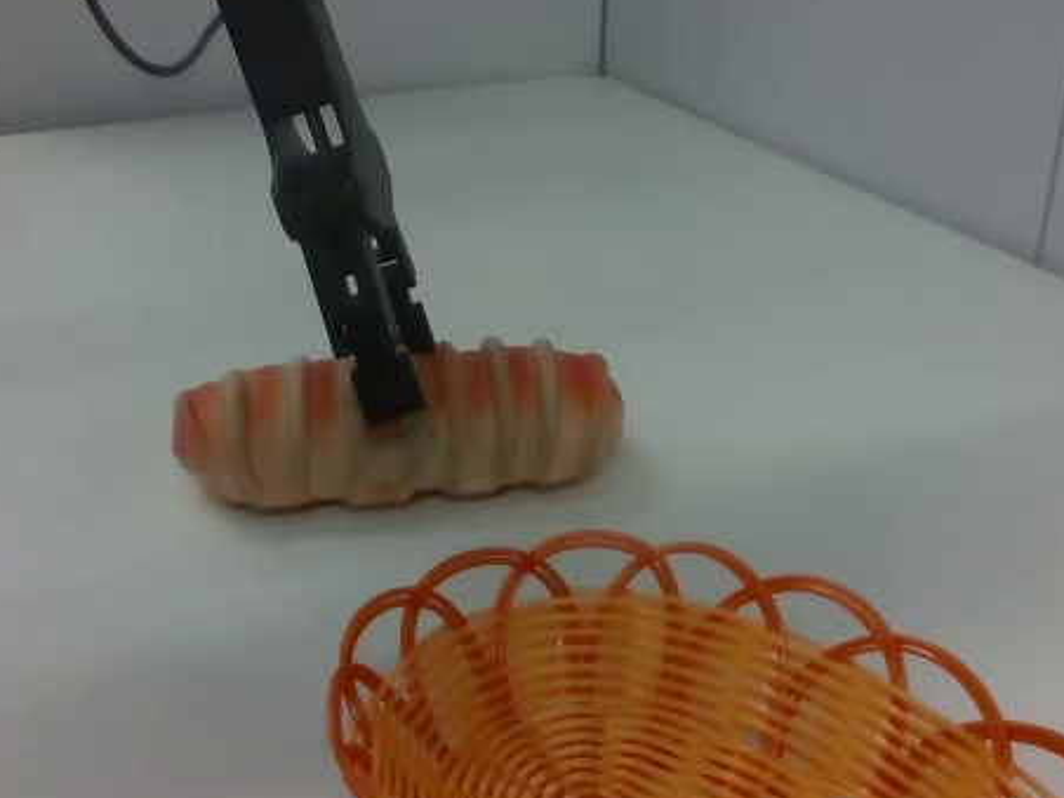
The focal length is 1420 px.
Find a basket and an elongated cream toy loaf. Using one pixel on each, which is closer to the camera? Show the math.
Basket: pixel (577, 756), depth ≈ 32.7 cm
Elongated cream toy loaf: pixel (274, 439), depth ≈ 43.2 cm
Compare the depths: 32.7 < 43.2
Answer: basket
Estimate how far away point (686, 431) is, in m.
0.51
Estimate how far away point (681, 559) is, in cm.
42.8
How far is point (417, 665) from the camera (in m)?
0.32
